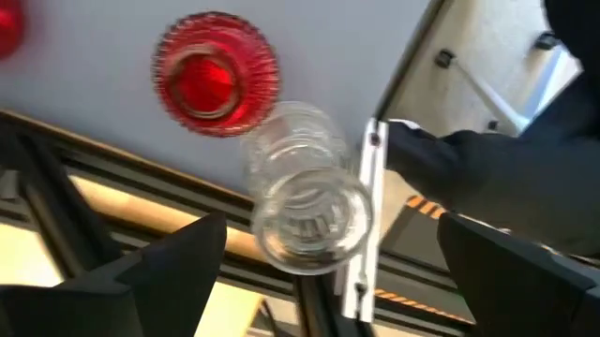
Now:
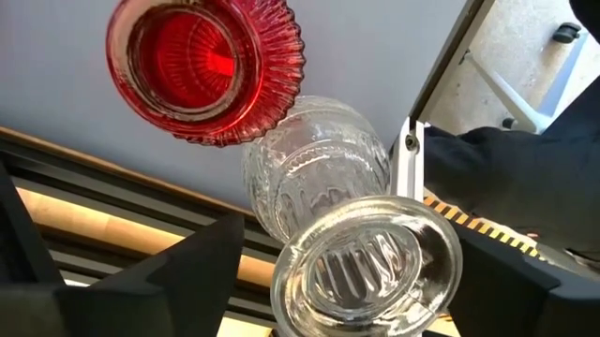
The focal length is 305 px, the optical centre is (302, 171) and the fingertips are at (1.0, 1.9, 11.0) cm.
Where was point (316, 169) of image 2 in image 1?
[289, 155]
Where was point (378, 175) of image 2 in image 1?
[334, 160]
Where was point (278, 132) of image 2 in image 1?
[264, 128]
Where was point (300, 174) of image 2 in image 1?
[278, 159]
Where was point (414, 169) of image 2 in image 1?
[376, 160]
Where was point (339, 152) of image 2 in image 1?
[308, 143]
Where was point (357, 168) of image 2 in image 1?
[319, 154]
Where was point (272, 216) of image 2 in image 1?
[258, 190]
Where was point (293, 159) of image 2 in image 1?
[274, 148]
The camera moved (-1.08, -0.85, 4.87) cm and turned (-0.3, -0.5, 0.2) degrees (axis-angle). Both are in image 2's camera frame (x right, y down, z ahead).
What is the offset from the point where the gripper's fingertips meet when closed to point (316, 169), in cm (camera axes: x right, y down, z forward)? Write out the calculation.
Match in image 1: (289, 155)
Lens distortion: small
Corrected for the turn = (289, 155) rotated by (0.3, 0.5, -0.2) degrees = (292, 153)
Shift in x = 292 - 316 = -24 px
Pixels from centre = 292 - 302 = -10 px
Depth = (focal length * move right - pixels from centre * move ahead) / shift = (305 * (-1.08) - (-10) * 4.87) / (-24) = (-329.4 - (-48.7)) / (-24) = -280.7 / (-24) = 11.7 cm
Right of the camera = (x - centre x) * depth / focal length = (316 - 302) * 11.7 / 305 = 0.5 cm
Down from the camera = (y - centre y) * depth / focal length = (169 - 171) * 11.7 / 305 = -0.1 cm
From the fingertips = (right, down, depth) - fingertips = (0.5, -0.1, 11.7) - (1.0, 1.9, 11.0) = (-0.5, -2.0, 0.7) cm
Is that point where the fingertips would close? maybe
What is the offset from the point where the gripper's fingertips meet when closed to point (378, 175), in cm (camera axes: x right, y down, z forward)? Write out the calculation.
Match in image 1: (334, 160)
Lens distortion: small
Corrected for the turn = (334, 160) rotated by (0.3, 0.5, -0.2) degrees = (337, 158)
Shift in x = 337 - 378 = -41 px
Pixels from centre = 337 - 302 = 35 px
Depth = (focal length * move right - pixels from centre * move ahead) / shift = (305 * (-1.08) - 35 * 4.87) / (-41) = (-329.4 - 170.45) / (-41) = -499.85 / (-41) = 12.2 cm
Right of the camera = (x - centre x) * depth / focal length = (378 - 302) * 12.2 / 305 = 3.0 cm
Down from the camera = (y - centre y) * depth / focal length = (175 - 171) * 12.2 / 305 = 0.2 cm
From the fingertips = (right, down, depth) - fingertips = (3.0, 0.2, 12.2) - (1.0, 1.9, 11.0) = (2.0, -1.7, 1.2) cm
Is that point where the fingertips would close? no
